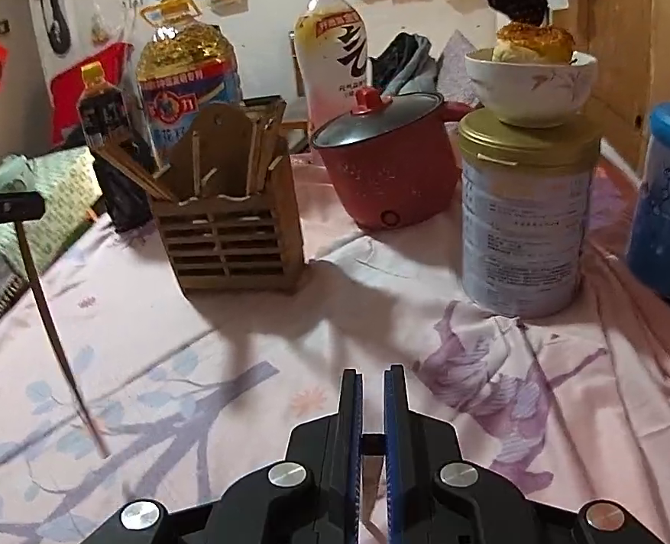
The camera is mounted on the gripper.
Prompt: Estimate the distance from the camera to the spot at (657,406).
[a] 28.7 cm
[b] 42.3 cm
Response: [a] 28.7 cm

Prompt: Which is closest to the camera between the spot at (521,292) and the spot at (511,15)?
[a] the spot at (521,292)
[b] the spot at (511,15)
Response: [a] the spot at (521,292)

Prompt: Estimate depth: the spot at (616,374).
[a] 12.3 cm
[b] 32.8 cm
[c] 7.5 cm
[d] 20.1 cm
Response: [b] 32.8 cm

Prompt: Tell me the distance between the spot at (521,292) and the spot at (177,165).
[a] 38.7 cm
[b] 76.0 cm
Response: [a] 38.7 cm

